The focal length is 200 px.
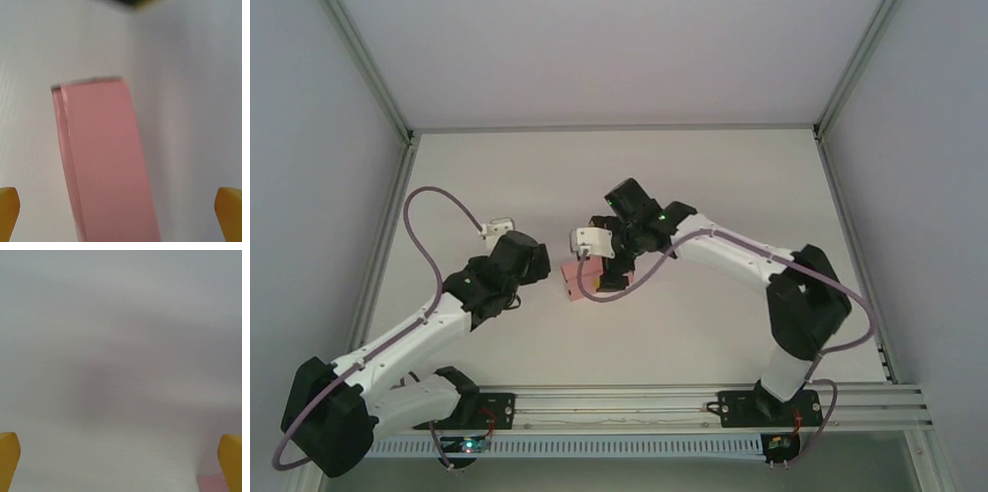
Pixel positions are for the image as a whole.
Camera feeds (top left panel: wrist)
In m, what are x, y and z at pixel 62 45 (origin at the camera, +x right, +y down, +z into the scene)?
(-0.068, -0.088, 0.228)

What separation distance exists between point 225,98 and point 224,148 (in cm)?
6.6

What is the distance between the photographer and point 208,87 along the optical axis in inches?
10.21

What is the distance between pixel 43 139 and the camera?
8.04 inches

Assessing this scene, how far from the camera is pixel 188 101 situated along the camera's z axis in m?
0.25

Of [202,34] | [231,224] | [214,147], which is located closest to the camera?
[231,224]

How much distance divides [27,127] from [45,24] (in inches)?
4.89

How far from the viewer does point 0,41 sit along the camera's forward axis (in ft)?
0.70

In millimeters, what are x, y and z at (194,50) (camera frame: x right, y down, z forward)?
(99, -95, 266)

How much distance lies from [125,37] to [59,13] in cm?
8.5

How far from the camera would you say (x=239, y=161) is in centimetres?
24.9

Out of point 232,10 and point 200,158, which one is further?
point 232,10

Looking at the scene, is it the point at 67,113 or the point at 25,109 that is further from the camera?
the point at 25,109

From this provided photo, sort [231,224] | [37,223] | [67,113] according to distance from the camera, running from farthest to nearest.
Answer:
[37,223] → [67,113] → [231,224]

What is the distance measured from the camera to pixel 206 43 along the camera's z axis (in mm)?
272

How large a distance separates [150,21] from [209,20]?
91 mm

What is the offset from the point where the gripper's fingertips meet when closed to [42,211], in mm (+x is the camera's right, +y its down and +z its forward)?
(-76, 53, 96)

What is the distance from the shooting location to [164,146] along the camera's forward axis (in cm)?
23.0

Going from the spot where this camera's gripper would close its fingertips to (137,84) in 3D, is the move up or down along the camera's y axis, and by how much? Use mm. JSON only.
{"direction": "up", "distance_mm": 79}

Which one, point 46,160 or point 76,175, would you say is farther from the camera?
point 46,160

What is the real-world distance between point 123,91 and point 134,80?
0.13 meters

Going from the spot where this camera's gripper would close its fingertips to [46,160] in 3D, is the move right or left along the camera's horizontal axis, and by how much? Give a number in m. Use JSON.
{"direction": "left", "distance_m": 0.075}

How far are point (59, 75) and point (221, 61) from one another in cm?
21.8

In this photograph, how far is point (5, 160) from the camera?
7.59 inches

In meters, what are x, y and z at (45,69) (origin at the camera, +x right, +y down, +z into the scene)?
(-0.085, -0.057, 0.219)

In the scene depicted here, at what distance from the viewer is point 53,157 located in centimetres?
20.3

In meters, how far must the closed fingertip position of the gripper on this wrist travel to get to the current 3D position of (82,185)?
0.02
